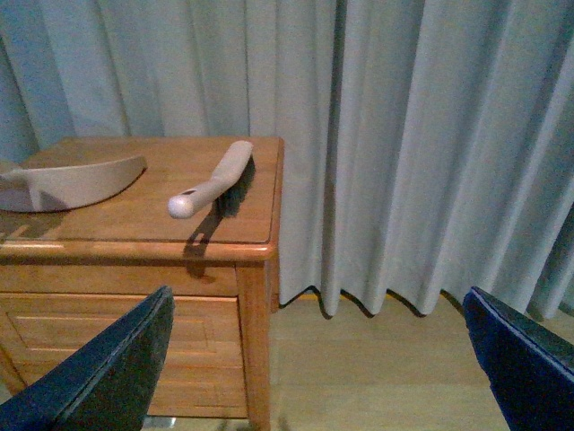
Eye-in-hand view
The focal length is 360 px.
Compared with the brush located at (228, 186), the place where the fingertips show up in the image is lower.
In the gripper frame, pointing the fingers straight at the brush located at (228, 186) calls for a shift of 3.3 inches left and 4.8 inches down.
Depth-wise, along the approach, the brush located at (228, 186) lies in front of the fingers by 13.4 inches.
